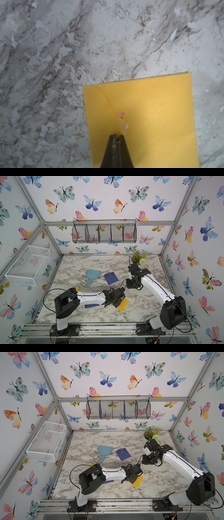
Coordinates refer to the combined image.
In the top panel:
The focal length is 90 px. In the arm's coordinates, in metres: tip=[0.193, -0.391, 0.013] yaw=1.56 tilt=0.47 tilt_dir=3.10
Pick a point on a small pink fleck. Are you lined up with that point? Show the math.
Small pink fleck: at (121, 113)
Spot straight below the gripper: (114, 138)
Gap right in the image ~ 0.007 m
Gap up in the image ~ 0.024 m
Image right, in the arm's axes = (cos(yaw), sin(yaw)) = (cos(1.56), sin(1.56)) = (0.011, 1.000)
Image up, in the arm's axes = (-sin(yaw), cos(yaw)) = (-1.000, 0.011)
Move = gap right * image right + gap up * image up = 0.007 * (0.011, 1.000) + 0.024 * (-1.000, 0.011) = (-0.024, 0.007) m
New position = tip + move = (0.193, -0.391) + (-0.024, 0.007) = (0.169, -0.384) m
Distance to move = sqrt((-0.024)**2 + 0.007**2) = 0.025 m
Lined up (within 0.02 m)? 0.025 >= 0.02, so no
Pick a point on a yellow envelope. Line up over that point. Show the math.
Yellow envelope: at (154, 109)
Spot straight below the gripper: (114, 138)
Gap right in the image ~ 0.039 m
Gap up in the image ~ 0.027 m
Image right, in the arm's axes = (cos(yaw), sin(yaw)) = (cos(1.56), sin(1.56)) = (0.011, 1.000)
Image up, in the arm's axes = (-sin(yaw), cos(yaw)) = (-1.000, 0.011)
Move = gap right * image right + gap up * image up = 0.039 * (0.011, 1.000) + 0.027 * (-1.000, 0.011) = (-0.027, 0.039) m
New position = tip + move = (0.193, -0.391) + (-0.027, 0.039) = (0.166, -0.352) m
Distance to move = sqrt((-0.027)**2 + 0.039**2) = 0.047 m
Lined up to begin with (within 0.02 m)? 0.047 >= 0.02, so no
